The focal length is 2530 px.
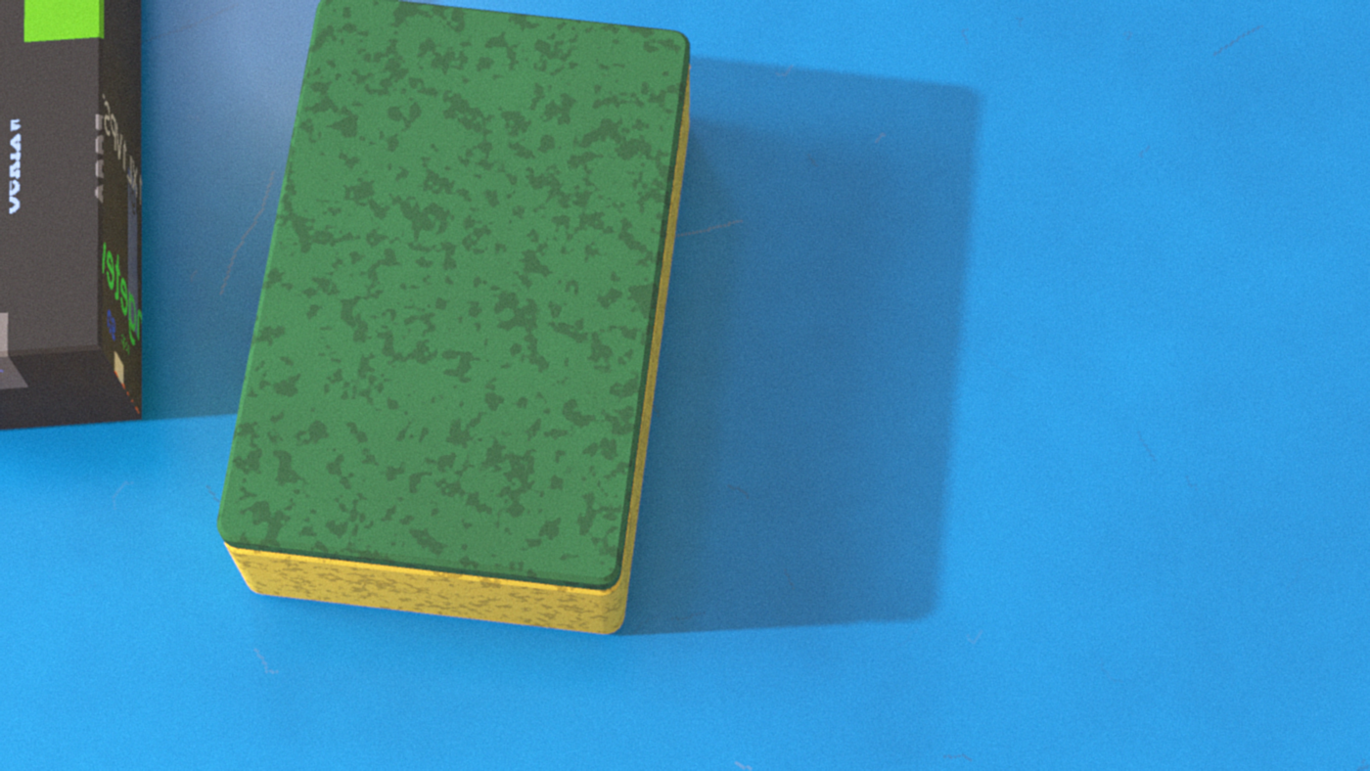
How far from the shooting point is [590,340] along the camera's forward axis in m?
0.47

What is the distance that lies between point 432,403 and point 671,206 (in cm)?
6.4

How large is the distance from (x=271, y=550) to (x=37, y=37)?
0.375ft

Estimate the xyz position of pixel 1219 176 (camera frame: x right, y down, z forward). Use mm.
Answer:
(111, -43, 526)

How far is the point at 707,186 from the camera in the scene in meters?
0.53

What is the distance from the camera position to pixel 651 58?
494mm

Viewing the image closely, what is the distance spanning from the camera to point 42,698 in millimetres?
486

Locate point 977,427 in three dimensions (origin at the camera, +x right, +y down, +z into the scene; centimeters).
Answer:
(5.8, 0.8, 50.6)

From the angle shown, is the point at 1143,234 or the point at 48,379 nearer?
the point at 48,379

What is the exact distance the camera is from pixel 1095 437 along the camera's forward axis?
1.659 feet

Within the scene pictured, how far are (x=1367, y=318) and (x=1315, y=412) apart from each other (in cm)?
2.4

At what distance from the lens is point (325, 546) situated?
45.9cm

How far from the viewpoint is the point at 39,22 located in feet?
1.62

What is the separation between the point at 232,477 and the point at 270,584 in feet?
0.10

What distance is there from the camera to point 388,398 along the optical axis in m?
0.47

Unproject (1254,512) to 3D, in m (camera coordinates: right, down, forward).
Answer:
(0.112, 0.025, 0.500)

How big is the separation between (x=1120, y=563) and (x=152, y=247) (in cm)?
20.6

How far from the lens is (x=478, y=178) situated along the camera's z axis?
485 mm

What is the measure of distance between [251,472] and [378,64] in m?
0.09
